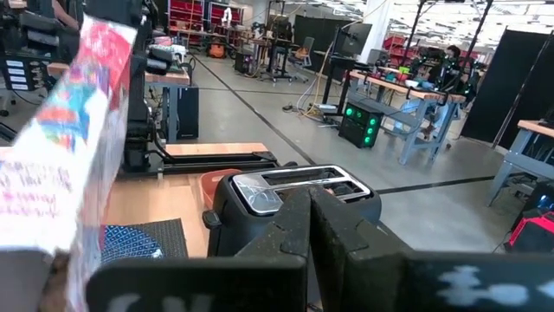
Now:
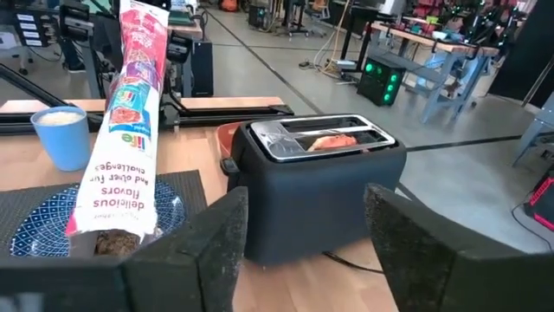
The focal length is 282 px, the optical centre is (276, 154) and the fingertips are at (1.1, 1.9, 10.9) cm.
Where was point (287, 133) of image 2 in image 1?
[268, 185]
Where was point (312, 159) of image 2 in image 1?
[291, 211]
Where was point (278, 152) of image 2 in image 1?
[258, 205]
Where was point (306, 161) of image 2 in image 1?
[286, 214]
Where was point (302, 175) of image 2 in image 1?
[281, 228]
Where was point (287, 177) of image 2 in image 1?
[267, 230]
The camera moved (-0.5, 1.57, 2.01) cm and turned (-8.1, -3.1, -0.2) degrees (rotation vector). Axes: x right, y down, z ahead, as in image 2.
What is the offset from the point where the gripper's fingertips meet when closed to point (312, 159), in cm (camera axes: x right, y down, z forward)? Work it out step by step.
Match in image 1: (291, 211)
Lens distortion: small
Corrected for the turn = (291, 211) rotated by (8.1, 3.1, 0.2) degrees = (306, 171)
Shift in y = 171 - 159 = 12 px
Pixels from centre = 171 - 154 = 17 px
Depth = (focal length × move down - pixels from centre × move ahead) / shift = (282 × 1.57 - 17 × 2.01) / 12 = (442.74 - 34.17) / 12 = 408.57 / 12 = 34.0 cm
Right of the camera = (x - centre x) × depth / focal length = (312 - 276) × 34.0 / 282 = 4.3 cm
Down from the camera = (y - centre y) × depth / focal length = (159 - 154) × 34.0 / 282 = 0.6 cm
Offset = (right, down, depth) - fingertips = (4.3, 0.6, 34.0) - (1.1, 1.9, 10.9) = (3.2, -1.3, 23.1) cm
Between the fingers? no
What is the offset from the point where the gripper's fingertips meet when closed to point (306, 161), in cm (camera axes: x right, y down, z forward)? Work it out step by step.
Match in image 1: (286, 214)
Lens distortion: small
Corrected for the turn = (286, 214) rotated by (8.1, 3.1, 0.2) degrees = (301, 173)
Shift in y = 173 - 161 = 12 px
Pixels from centre = 173 - 154 = 19 px
Depth = (focal length × move down - pixels from centre × move ahead) / shift = (282 × 1.57 - 19 × 2.01) / 12 = (442.74 - 38.19) / 12 = 404.55 / 12 = 33.7 cm
Right of the camera = (x - centre x) × depth / focal length = (306 - 276) × 33.7 / 282 = 3.6 cm
Down from the camera = (y - centre y) × depth / focal length = (161 - 154) × 33.7 / 282 = 0.8 cm
Offset = (right, down, depth) - fingertips = (3.6, 0.8, 33.7) - (1.1, 1.9, 10.9) = (2.5, -1.1, 22.8) cm
Between the fingers? no
